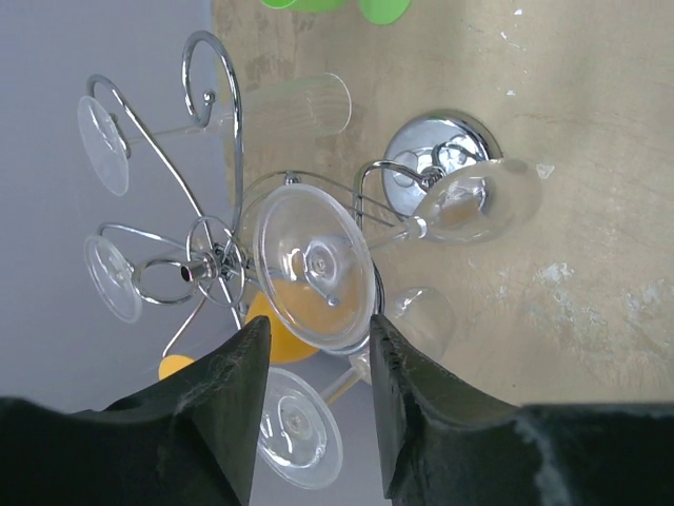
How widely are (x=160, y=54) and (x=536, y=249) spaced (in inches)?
23.45

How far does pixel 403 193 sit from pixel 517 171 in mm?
130

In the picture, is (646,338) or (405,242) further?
(405,242)

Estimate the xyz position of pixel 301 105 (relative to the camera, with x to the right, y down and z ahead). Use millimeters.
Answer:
(-58, -214, 580)

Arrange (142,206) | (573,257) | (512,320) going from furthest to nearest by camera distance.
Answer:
(142,206) > (512,320) > (573,257)

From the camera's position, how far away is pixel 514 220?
1.470ft

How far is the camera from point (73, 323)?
2.005ft

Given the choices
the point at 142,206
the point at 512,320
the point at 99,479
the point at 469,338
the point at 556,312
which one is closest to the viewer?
the point at 99,479

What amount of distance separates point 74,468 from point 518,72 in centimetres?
45.8

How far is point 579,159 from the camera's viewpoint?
392 millimetres

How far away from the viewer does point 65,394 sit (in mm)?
626

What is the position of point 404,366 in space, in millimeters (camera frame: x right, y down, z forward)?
(16, 27, 103)

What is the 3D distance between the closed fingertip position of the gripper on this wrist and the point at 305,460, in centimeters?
11.8

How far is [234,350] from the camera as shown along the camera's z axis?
112 mm

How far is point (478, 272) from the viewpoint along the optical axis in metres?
0.493

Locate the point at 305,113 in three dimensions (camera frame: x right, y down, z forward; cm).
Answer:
(-5.2, -20.3, 58.0)

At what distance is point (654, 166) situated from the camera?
35.8 centimetres

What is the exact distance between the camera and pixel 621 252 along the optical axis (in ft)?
1.293

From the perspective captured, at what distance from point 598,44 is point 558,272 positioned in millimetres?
218

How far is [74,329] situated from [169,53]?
445mm

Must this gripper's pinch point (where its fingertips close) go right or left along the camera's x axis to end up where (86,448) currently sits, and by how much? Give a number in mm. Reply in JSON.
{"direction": "left", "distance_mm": 22}

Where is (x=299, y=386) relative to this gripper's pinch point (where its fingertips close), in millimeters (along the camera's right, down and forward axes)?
(-14, 43, 65)

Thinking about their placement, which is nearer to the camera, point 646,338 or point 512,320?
point 646,338

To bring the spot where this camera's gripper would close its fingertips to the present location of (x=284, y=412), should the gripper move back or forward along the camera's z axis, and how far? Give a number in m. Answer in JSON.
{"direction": "forward", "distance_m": 0.079}

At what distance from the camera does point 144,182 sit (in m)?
0.646

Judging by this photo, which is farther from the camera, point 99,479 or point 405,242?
point 405,242

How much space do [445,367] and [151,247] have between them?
1.659 feet
